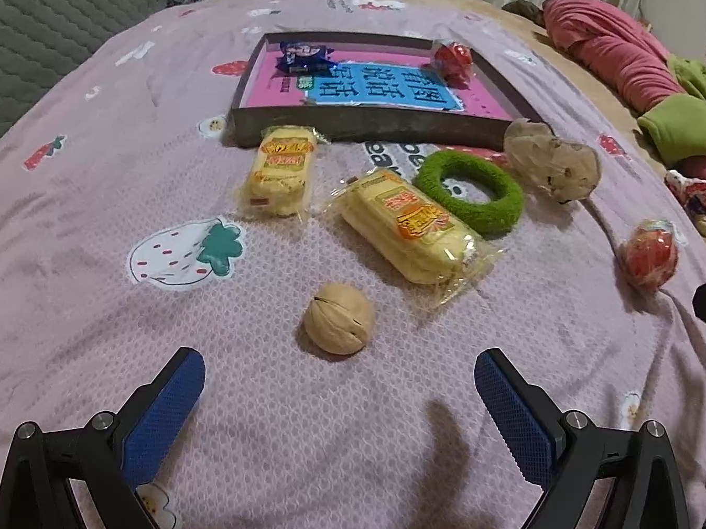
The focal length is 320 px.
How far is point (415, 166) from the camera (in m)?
0.246
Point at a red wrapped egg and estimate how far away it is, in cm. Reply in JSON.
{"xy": [453, 58], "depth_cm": 31.9}
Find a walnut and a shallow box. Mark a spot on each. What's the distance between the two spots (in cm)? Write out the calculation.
Walnut: at (338, 326), depth ≈ 14.0 cm
Shallow box: at (364, 129), depth ≈ 25.7 cm
Difference across the image ≈ 13.9 cm
Depth difference = 25.7 − 14.0 = 11.7 cm
Distance = √(difference across the image² + depth difference²) = √(13.9² + 11.7²) = 18.2 cm
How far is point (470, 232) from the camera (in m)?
0.168
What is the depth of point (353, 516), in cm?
9.8
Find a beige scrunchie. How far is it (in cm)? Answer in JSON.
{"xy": [552, 160], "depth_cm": 19.2}
